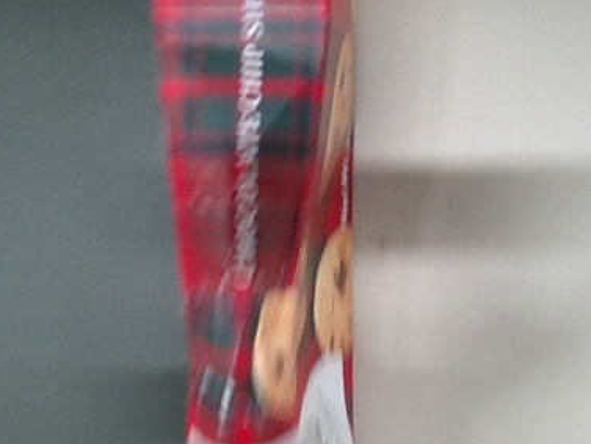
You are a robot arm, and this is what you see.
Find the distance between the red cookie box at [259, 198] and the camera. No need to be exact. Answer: 10 cm
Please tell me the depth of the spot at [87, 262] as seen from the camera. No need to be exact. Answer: 22 cm
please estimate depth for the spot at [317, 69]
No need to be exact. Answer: 10 cm
